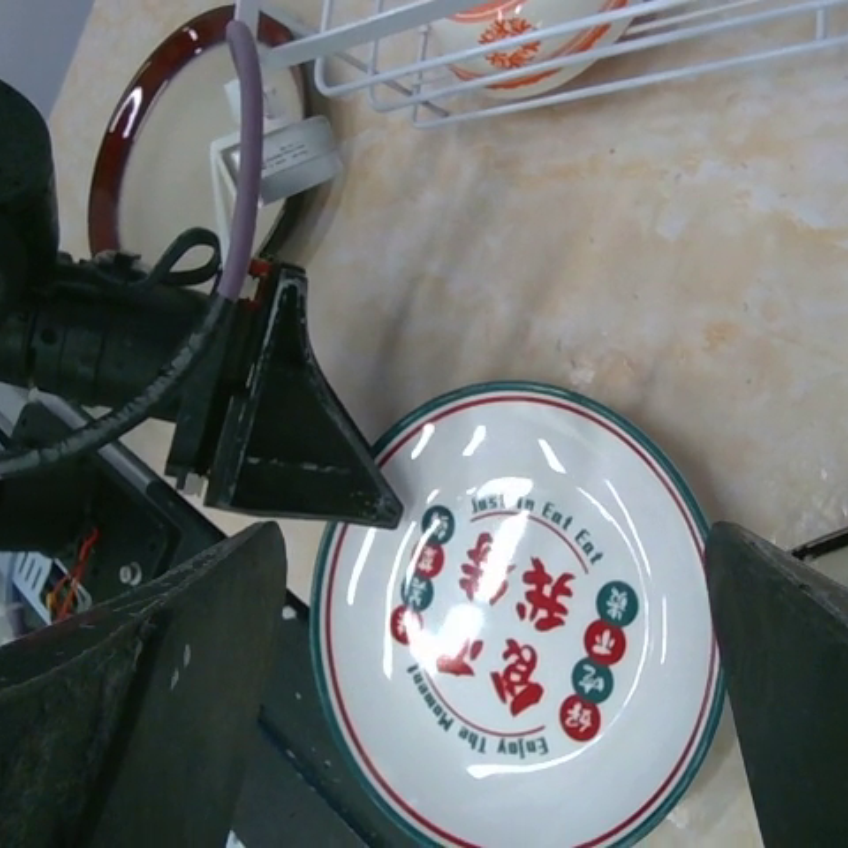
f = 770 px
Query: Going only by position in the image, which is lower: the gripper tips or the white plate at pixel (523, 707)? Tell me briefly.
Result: In the image, the white plate at pixel (523, 707) appears lower than the gripper tips.
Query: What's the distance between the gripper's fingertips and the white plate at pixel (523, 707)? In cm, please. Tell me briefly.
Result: About 20.1 cm from the white plate at pixel (523, 707).
